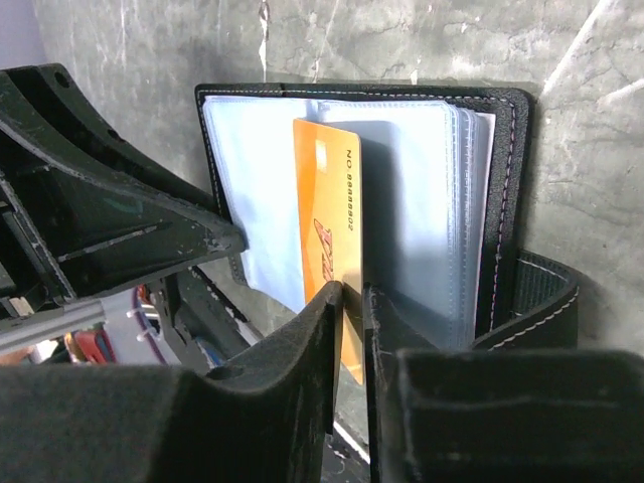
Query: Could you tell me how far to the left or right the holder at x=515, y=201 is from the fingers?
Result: I need to move sideways to line up with the holder at x=515, y=201, and the move is 4.2 cm to the right.
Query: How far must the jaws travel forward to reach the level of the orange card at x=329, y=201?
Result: The forward offset of the orange card at x=329, y=201 from the gripper's fingertips along the gripper's axis is 2.4 cm.
